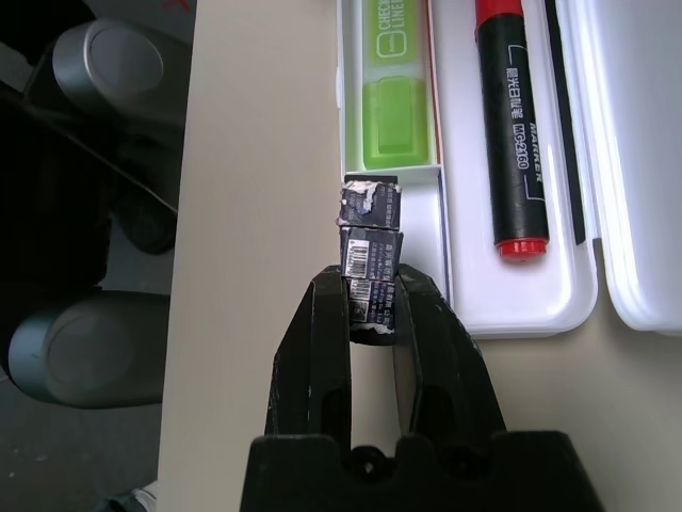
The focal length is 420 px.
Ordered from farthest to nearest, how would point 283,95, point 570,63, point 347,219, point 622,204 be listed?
point 283,95 → point 570,63 → point 622,204 → point 347,219

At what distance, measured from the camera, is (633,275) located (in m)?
0.13

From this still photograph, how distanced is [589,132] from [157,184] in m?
1.02

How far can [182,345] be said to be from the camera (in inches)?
6.78

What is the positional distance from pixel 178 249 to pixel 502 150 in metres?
0.14

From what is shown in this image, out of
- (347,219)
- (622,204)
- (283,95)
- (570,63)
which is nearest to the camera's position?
(347,219)

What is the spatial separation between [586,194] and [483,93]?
0.05 metres

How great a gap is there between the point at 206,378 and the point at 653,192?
0.17m

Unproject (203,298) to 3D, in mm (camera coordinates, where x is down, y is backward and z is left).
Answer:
(17, -174, 54)

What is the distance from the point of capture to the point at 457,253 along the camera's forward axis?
157mm

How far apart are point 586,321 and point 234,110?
16.5 centimetres

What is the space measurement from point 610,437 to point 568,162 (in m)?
0.10

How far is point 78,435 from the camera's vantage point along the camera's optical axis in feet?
3.32

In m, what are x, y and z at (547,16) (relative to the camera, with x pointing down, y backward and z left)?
(-0.095, -0.164, -0.084)

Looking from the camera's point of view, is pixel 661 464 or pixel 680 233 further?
pixel 661 464

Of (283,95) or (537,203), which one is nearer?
(537,203)

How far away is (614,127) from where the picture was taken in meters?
0.14

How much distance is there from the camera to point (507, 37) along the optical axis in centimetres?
15.6

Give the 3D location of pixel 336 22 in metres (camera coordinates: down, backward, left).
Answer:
(-0.104, -0.186, -0.001)

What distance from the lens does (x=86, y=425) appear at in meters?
1.01

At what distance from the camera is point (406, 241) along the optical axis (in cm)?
16.2

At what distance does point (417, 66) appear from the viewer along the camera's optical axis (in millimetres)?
163
